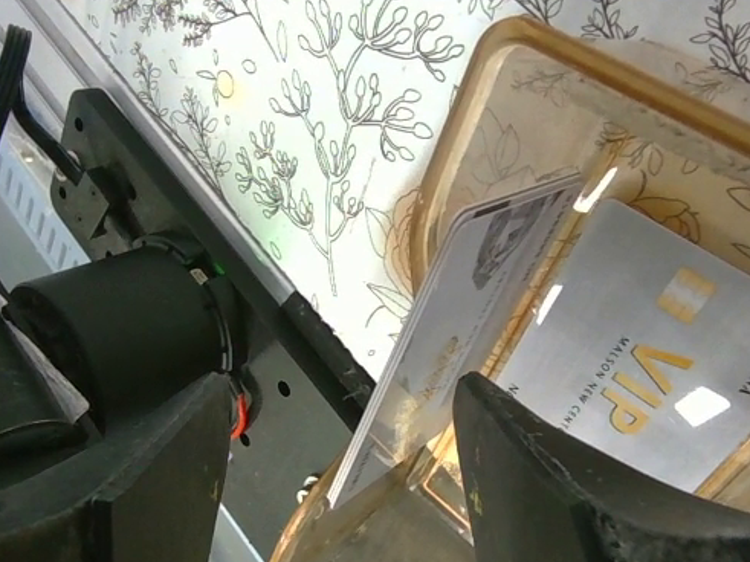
[request] If the silver card at (668, 362) were dragged vertically to the bottom of the photo, would the bottom-right quarter contain it?
[reply] Yes.
[request] Suppose the picture is rotated 270 degrees clockwise. Is the silver card at (668, 362) then in the bottom or top half?
[reply] Top.
